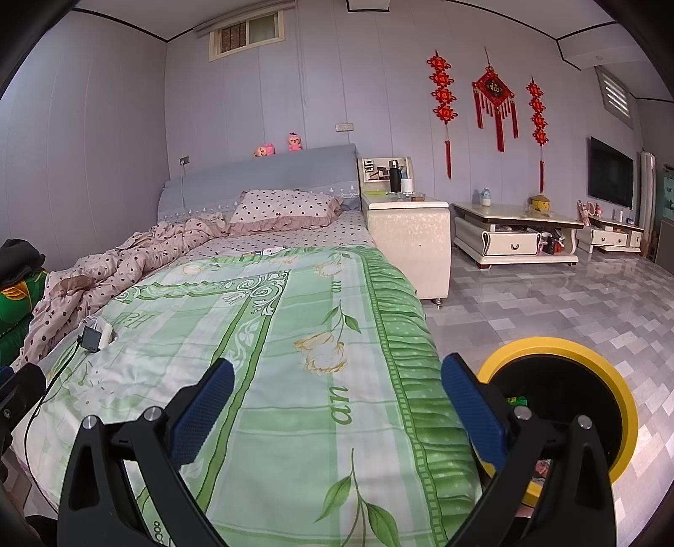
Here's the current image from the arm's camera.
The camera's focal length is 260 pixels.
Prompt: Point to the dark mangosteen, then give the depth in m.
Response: Not in the image

Prompt: Along the optical axis, what's the offset from point (125,297) to the bedside cabinet at pixel (406,248)? Use m. Digits only.
Response: 0.61

